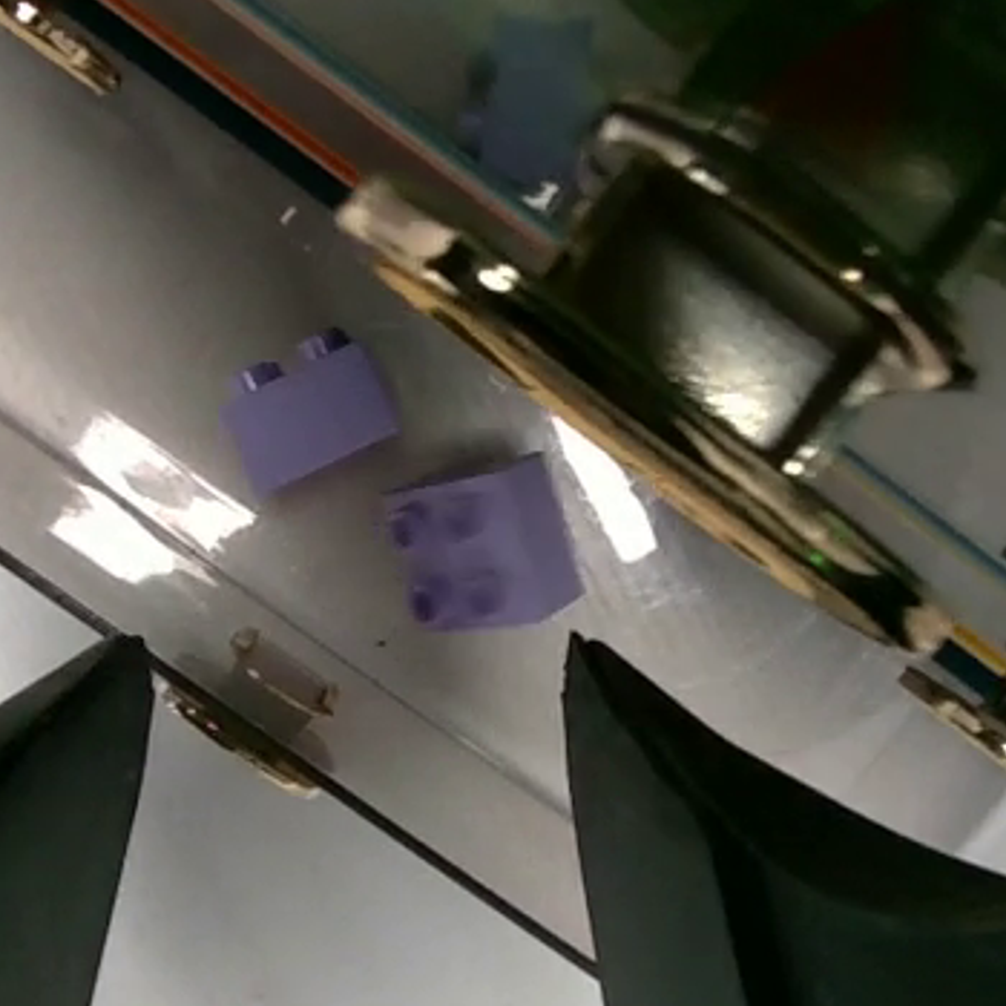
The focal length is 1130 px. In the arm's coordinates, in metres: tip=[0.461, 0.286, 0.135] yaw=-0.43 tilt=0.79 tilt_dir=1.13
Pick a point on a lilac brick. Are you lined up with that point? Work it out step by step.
Lilac brick: pixel (481, 541)
Going straight down, the gripper lands at: (373, 562)
Offset right in the picture ≈ 0.023 m
Offset up in the picture ≈ 0.007 m
Picture right, in the arm's axes = (cos(yaw), sin(yaw)) = (cos(-0.43), sin(-0.43)) = (0.909, -0.417)
Picture up, in the arm's axes = (-sin(yaw), cos(yaw)) = (0.417, 0.909)
Move = offset right × picture right + offset up × picture up = 0.023 × (0.909, -0.417) + 0.007 × (0.417, 0.909) = (0.024, -0.003) m
New position = tip + move = (0.461, 0.286) + (0.024, -0.003) = (0.485, 0.283) m
Distance to move = √(0.024² + (-0.003)²) = 0.024 m
Lined up (within 0.02 m)? 0.024 ≥ 0.02, so no
